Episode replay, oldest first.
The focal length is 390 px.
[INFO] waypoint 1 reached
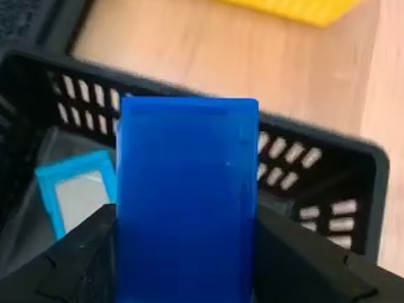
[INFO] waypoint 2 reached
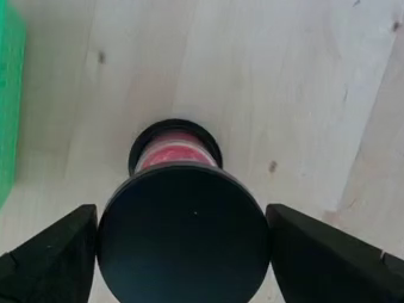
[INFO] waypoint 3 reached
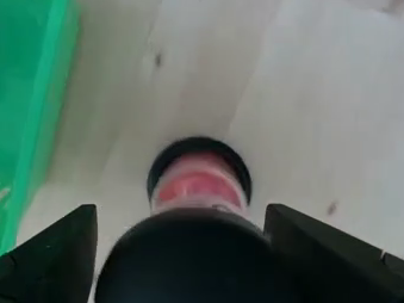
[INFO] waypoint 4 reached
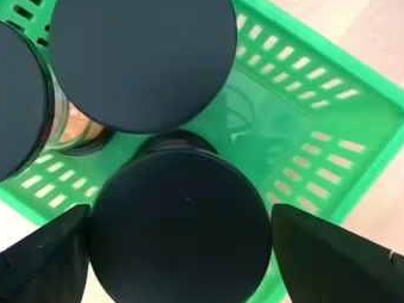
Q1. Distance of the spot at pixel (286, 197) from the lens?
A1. 17.5 centimetres

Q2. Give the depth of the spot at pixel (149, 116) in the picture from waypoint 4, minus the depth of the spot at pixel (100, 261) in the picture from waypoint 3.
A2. -9.7 centimetres

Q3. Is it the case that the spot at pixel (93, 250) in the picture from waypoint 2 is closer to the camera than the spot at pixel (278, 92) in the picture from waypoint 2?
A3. Yes

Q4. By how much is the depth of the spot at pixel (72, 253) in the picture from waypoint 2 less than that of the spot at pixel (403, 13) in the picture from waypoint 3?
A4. 8.7 centimetres

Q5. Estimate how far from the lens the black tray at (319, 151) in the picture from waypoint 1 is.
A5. 15.5 centimetres

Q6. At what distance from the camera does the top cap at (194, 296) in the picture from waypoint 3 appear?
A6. 7.1 centimetres

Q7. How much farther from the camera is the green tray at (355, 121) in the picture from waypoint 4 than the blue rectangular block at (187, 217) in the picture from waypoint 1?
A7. 6.3 centimetres

